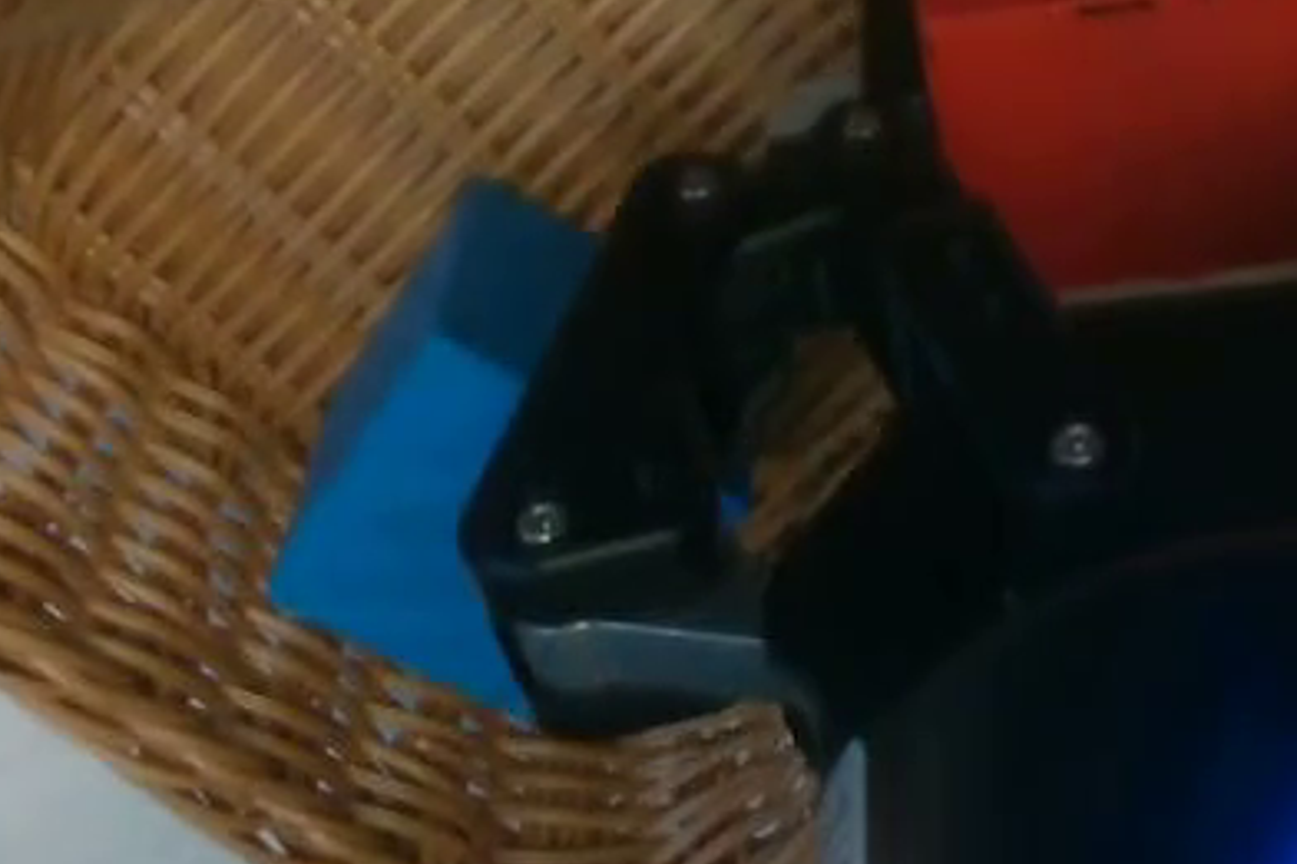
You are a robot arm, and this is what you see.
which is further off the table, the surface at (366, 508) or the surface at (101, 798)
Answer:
surface at (366, 508)
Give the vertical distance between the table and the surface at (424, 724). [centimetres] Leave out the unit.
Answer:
3.6
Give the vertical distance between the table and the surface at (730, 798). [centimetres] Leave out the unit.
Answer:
4.6
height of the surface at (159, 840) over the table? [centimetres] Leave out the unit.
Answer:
0.0
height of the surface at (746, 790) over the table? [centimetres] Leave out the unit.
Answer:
4.7
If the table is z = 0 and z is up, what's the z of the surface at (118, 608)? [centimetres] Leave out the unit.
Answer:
4.9
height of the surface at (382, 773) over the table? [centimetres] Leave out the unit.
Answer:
4.6
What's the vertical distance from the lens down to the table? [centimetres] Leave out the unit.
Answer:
28.6
